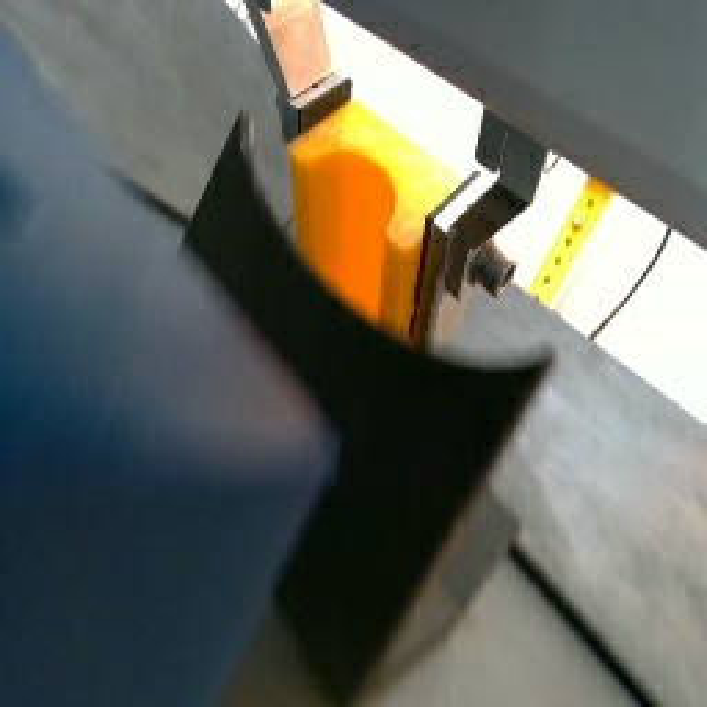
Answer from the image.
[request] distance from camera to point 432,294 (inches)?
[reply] 4.3 inches
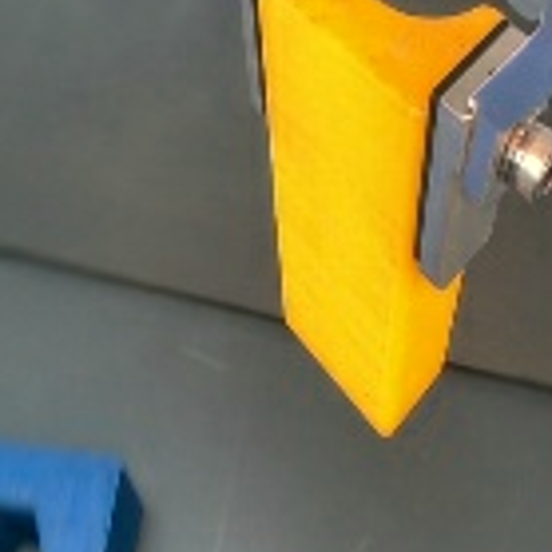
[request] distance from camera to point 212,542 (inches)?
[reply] 13.0 inches
